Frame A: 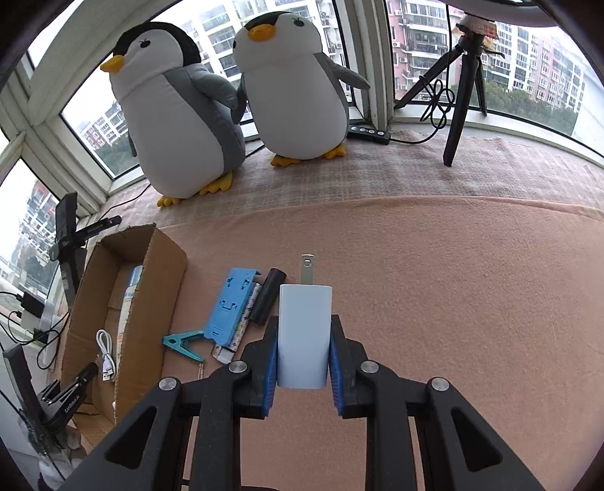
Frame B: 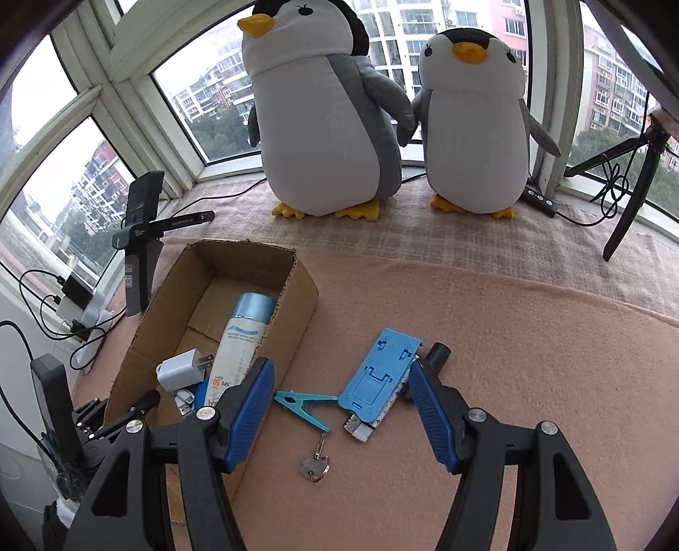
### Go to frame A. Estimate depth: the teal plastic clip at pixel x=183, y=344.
approx. 0.204 m

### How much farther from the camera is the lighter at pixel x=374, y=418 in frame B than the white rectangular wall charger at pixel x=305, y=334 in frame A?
0.081 m

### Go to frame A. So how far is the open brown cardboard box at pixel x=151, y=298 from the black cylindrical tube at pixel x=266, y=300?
approx. 0.119 m

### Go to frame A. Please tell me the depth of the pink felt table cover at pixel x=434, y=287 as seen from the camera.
approx. 0.182 m

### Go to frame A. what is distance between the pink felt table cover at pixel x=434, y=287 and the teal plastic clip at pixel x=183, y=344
approx. 0.246 m

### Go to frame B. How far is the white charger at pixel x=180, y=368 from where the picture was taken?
approx. 0.213 m

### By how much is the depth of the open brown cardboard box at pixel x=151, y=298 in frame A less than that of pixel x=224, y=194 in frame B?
0.245 m

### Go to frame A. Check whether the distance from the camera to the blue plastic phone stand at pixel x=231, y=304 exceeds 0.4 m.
no

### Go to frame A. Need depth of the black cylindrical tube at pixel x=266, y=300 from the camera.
approx. 0.199 m

